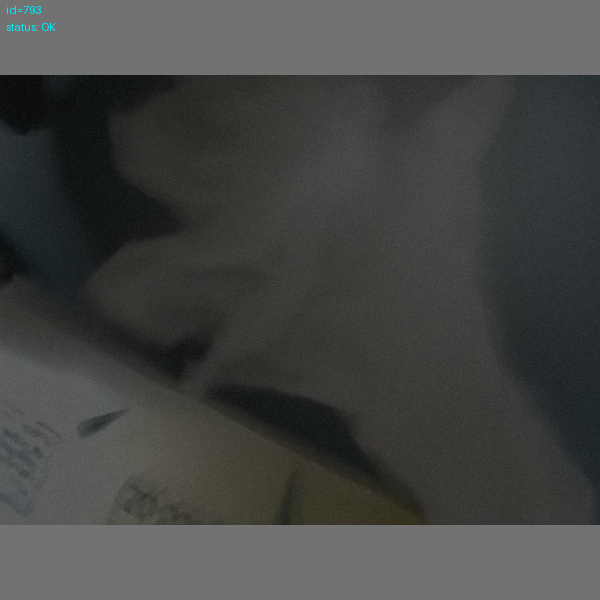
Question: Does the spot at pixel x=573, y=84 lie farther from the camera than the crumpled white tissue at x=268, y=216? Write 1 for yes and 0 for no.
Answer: 1

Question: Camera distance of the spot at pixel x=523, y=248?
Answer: Estimated at 10.3 centimetres.

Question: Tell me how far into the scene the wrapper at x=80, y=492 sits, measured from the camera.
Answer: That's 7.1 centimetres.

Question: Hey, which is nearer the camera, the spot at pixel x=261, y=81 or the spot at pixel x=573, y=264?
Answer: It looks like the spot at pixel x=261, y=81 is nearer.

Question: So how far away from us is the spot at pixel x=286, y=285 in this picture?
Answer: Around 8.0 centimetres.

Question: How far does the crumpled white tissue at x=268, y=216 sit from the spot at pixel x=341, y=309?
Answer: 1.7 centimetres

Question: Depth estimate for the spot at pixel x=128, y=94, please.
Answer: Looks like 9.3 centimetres.

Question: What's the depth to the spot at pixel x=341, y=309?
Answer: I'd estimate 8.0 centimetres.

